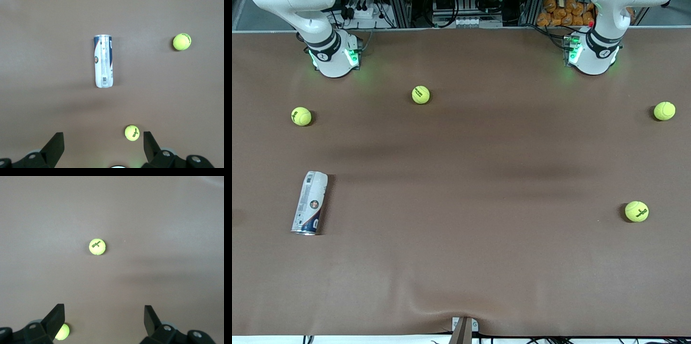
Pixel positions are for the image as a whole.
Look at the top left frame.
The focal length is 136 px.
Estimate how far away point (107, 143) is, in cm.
68.1
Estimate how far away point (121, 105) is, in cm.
64.2
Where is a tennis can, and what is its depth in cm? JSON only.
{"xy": [103, 61], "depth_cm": 53.7}
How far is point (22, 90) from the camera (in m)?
0.64
